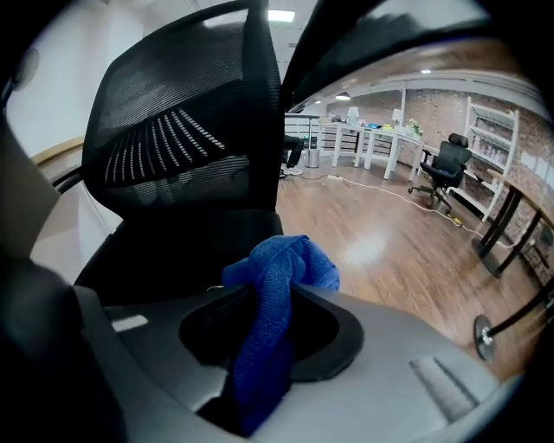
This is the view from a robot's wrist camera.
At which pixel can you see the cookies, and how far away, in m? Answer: I don't see any cookies in this image.
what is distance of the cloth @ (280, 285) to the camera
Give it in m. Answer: 0.086 meters
